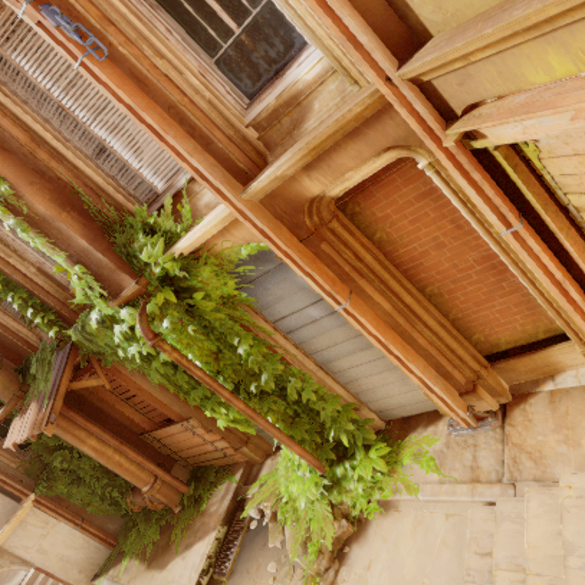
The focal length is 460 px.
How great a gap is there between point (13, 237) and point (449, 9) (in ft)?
25.2

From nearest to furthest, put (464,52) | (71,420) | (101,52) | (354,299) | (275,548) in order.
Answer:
1. (464,52)
2. (101,52)
3. (354,299)
4. (275,548)
5. (71,420)

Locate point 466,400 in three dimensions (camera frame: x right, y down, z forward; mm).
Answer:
(2429, 1447, 6663)

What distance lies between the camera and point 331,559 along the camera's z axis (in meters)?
7.27

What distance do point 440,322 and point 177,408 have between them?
584 cm

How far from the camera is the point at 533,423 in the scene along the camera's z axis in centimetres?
619

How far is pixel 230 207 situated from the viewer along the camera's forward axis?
509 centimetres

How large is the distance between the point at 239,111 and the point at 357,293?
104 inches

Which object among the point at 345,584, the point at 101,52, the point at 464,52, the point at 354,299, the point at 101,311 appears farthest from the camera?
the point at 101,311

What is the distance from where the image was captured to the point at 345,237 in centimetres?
542

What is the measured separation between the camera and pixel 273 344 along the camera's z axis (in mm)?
7330

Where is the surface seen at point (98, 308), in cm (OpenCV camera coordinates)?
(-306, 20, 740)

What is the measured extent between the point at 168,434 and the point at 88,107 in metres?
7.50

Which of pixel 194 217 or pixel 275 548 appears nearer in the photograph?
pixel 194 217

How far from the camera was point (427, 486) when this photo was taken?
6783 mm

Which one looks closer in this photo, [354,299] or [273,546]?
[354,299]

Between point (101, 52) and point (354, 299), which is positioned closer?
point (101, 52)

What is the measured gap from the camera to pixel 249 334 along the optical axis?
7.02m

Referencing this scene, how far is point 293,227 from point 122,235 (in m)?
2.49

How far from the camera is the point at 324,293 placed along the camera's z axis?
18.6 ft

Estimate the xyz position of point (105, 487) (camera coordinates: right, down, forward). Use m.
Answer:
(-4.41, 4.50, 11.72)

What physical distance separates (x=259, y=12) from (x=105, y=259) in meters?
3.86

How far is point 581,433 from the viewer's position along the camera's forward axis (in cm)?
568
